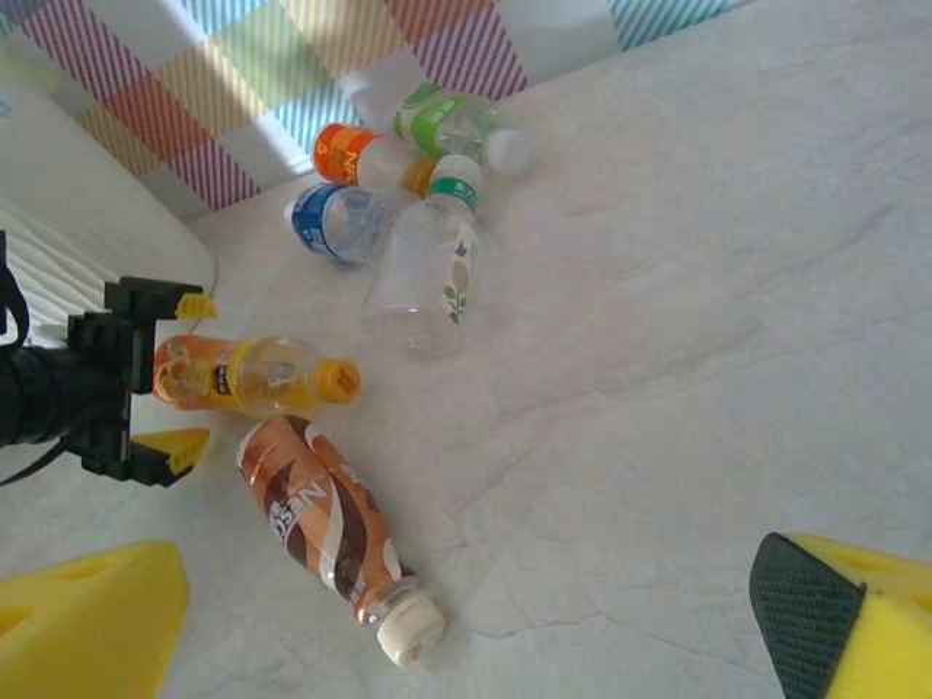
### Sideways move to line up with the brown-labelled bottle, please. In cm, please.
left by 7.2

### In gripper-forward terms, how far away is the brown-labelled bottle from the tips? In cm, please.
16.3

